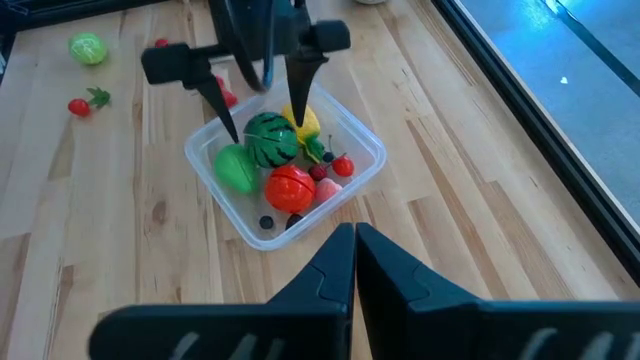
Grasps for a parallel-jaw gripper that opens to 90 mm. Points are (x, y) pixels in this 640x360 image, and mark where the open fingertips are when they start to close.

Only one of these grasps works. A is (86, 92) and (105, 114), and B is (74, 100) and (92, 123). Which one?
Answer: B

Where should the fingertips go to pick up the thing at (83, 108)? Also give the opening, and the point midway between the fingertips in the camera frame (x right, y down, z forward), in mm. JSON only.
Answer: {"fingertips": [[70, 121], [96, 102]], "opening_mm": 43, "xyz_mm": [-345, -100, 464]}

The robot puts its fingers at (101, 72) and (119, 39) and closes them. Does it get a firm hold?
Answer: No

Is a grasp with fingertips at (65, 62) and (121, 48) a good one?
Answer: Yes

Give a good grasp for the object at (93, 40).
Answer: [[73, 66], [113, 44]]

